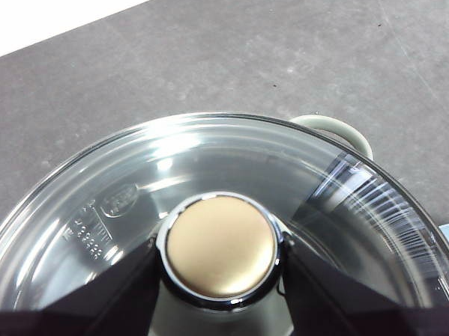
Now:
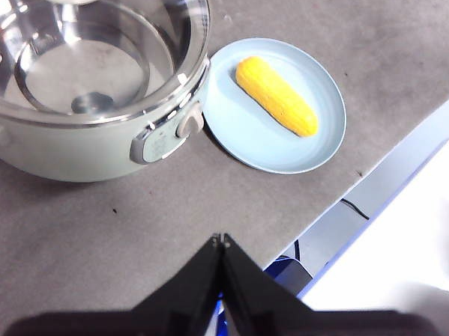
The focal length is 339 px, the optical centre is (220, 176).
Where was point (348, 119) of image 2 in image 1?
out of view
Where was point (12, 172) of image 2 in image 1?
out of view
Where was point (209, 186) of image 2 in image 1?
out of view
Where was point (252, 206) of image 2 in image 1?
out of view
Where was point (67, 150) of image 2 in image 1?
out of view
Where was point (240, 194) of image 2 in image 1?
out of view
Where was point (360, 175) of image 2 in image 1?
out of view
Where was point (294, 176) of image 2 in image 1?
out of view
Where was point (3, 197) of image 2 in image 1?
out of view
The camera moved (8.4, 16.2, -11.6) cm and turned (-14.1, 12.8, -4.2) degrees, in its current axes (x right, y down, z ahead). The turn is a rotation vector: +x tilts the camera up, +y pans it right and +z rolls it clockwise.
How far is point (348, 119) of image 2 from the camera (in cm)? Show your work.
Match in image 1: out of view, so can't triangulate
Depth ~ 48.7 cm
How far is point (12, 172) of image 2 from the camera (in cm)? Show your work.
Match in image 1: out of view, so can't triangulate
Depth ~ 36.4 cm
